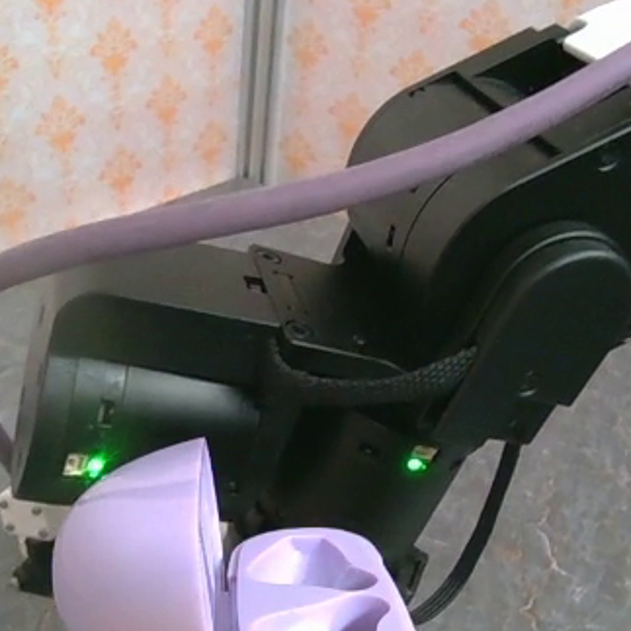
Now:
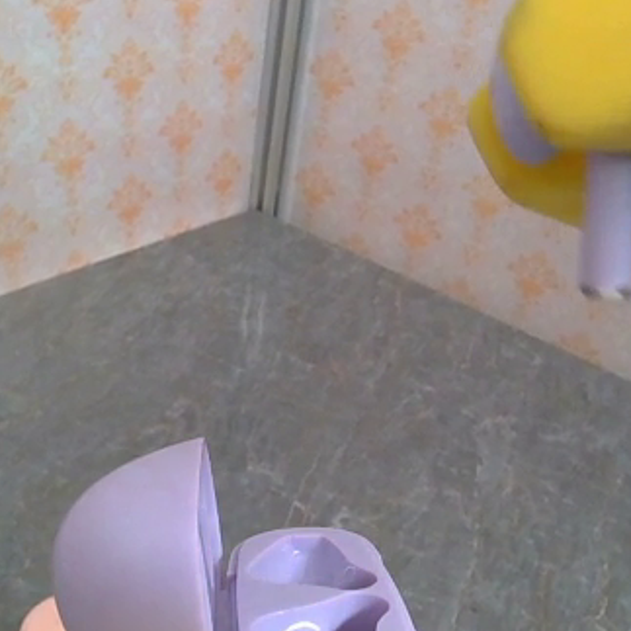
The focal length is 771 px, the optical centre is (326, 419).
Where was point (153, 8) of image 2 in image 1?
out of view
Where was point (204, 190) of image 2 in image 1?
[191, 159]
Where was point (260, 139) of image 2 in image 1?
[244, 109]
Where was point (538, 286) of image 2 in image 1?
hidden
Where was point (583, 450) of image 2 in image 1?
hidden
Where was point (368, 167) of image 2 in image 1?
[345, 131]
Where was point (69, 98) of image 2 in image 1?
[58, 76]
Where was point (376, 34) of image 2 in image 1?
[346, 3]
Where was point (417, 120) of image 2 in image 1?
[388, 84]
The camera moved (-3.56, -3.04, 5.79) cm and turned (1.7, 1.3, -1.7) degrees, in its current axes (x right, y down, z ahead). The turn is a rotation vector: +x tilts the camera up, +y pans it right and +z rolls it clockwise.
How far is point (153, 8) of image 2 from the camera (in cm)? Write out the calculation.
Same point in image 1: out of view, so can't triangulate
Estimated depth ≈ 68.9 cm
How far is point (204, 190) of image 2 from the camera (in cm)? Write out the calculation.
Same point in image 1: (191, 159)
Lens distortion: small
With the camera's turn undone = (191, 159) rotated by (-1.7, -1.3, 1.7) degrees = (182, 179)
Disparity in x = 182 - 204 = -22 px
Pixels from centre = 182 - 326 = -144 px
Depth = (focal length * move right - pixels from centre * move ahead) / disparity = (771 * (-3.56) - (-144) * 5.79) / (-22) = (-2744.76 - (-833.76)) / (-22) = -1911 / (-22) = 86.9 cm
